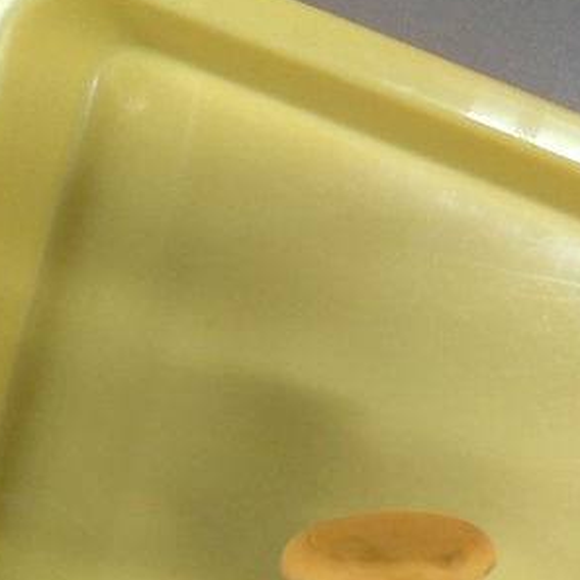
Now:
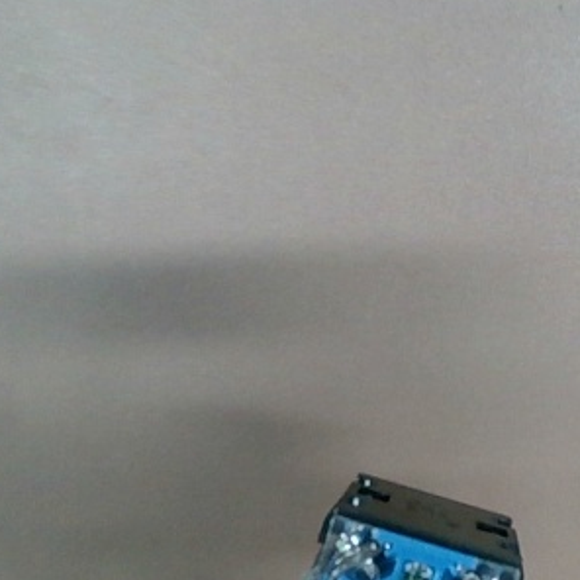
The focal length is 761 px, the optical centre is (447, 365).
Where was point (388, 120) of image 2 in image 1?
out of view
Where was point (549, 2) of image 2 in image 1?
out of view
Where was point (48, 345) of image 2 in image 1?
out of view
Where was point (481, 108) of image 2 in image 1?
out of view
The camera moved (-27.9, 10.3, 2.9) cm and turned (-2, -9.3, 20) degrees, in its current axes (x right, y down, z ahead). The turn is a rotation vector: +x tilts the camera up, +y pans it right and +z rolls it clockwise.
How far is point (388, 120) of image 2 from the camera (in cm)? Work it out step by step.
In image 1: out of view, so can't triangulate
Estimated depth ≈ 25.0 cm
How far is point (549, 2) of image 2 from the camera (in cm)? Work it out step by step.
In image 1: out of view, so can't triangulate
Estimated depth ≈ 23.7 cm
